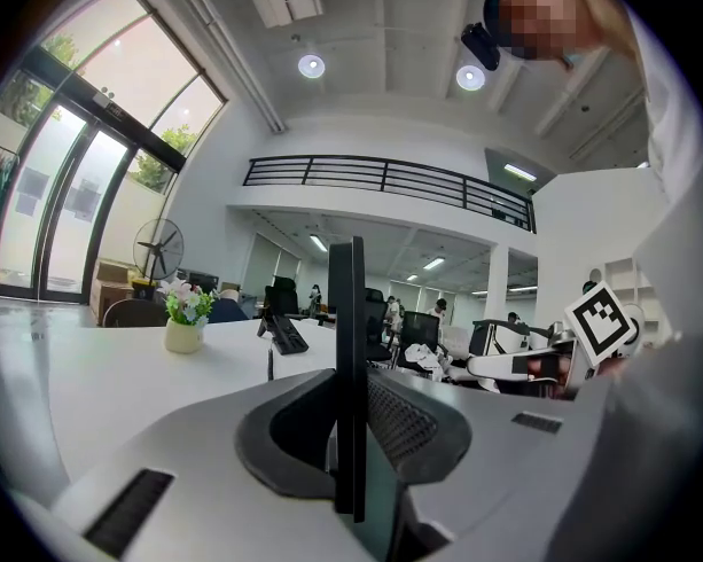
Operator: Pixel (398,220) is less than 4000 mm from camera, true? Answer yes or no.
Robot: Yes.
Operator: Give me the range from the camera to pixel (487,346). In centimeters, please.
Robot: 174.0 cm.
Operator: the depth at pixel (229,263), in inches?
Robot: 142.6 in.
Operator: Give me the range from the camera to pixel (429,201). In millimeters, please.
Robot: 2612 mm.
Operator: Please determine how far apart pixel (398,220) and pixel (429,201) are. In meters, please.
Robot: 0.637 m.
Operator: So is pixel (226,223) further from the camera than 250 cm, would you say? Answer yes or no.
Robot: Yes.
